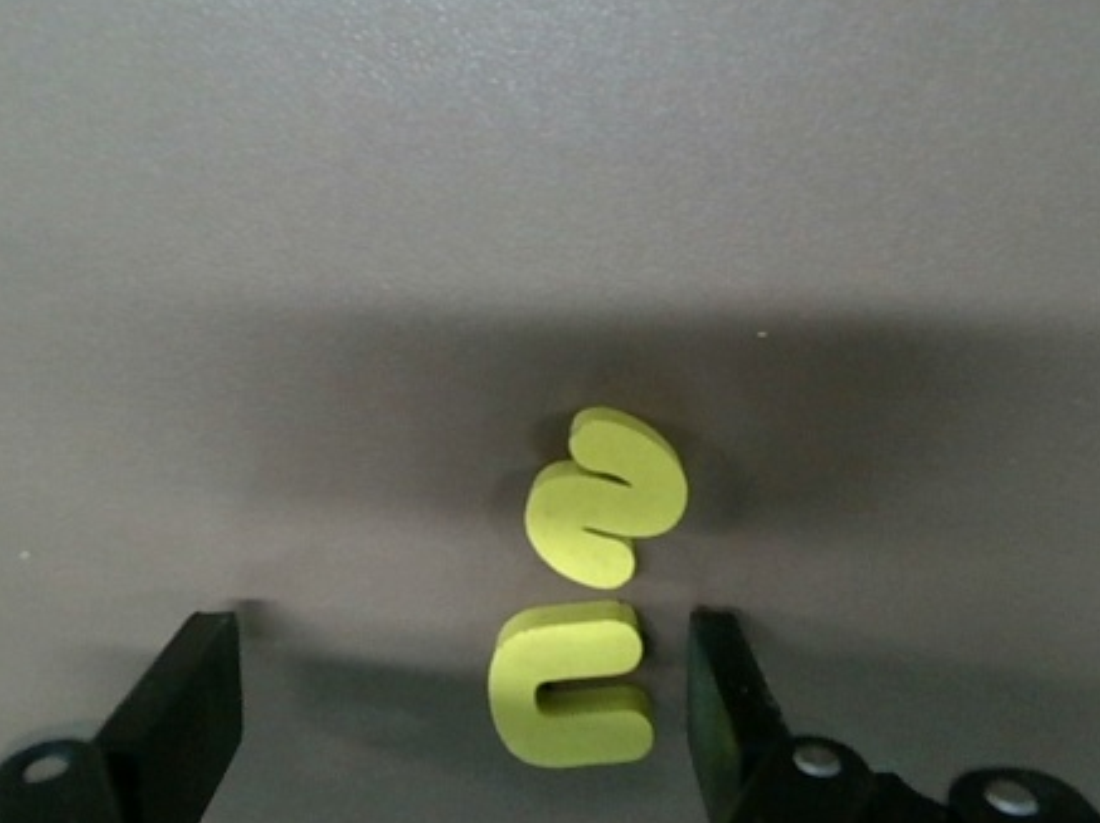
**For this image, determine the depth of the yellow letter at 620,489. [centimeters] Answer in JSON.**
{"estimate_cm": 14.3}

**How wide is the yellow letter at 620,489 from the gripper's point of view (centimeters)? Answer in JSON.**
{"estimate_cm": 1.8}

**What's the end-to-end length of the yellow letter at 620,489 (centimeters)? Answer in JSON.**
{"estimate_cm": 2.6}

